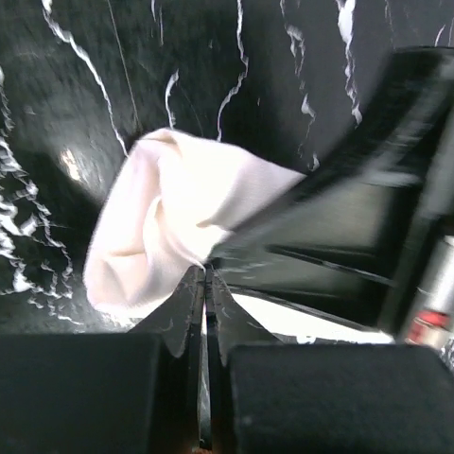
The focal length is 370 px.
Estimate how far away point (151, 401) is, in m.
0.035
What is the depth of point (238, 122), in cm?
17.8
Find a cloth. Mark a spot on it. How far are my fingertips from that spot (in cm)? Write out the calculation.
Where the fingertips would meet: at (207, 278), depth ≈ 14.9 cm
Cloth: at (184, 188), depth ≈ 15.3 cm
Forward = object depth − fingertip depth = 15.3 − 14.9 = 0.4 cm
Right of the fingertips ≈ -0.9 cm
Down from the fingertips ≈ -3.7 cm
Distance = √(forward² + right² + down²) = √(0.4² + (-0.9)² + (-3.7)²) = 3.8 cm
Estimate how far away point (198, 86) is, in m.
0.164
